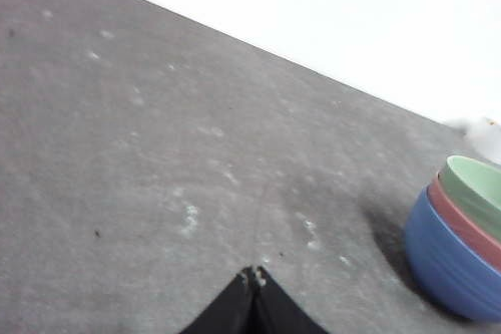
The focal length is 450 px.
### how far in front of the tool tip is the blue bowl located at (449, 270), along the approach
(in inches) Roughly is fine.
9

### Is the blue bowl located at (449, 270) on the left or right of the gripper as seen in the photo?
right

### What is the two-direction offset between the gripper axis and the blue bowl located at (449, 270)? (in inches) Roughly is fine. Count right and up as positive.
[7, -5]

